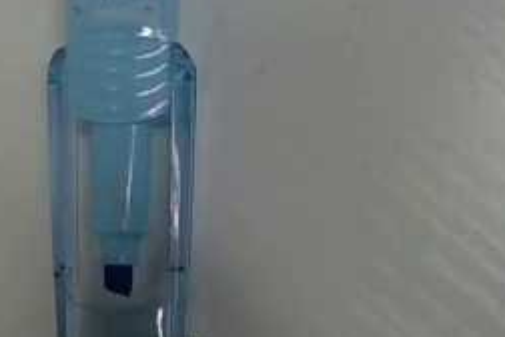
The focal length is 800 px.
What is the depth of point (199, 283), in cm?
14.9
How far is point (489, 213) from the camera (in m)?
0.135
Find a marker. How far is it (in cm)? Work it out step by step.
Pixel: (119, 75)
Edge pixels: (53, 170), (191, 170)
Span in pixels = 191 - 53 = 138 px
Actual span ≈ 2.5 cm
Depth = focal length · actual span / span in pixels = 800 · 2.5 / 138 = 14.5 cm
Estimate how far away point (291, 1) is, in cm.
14.1
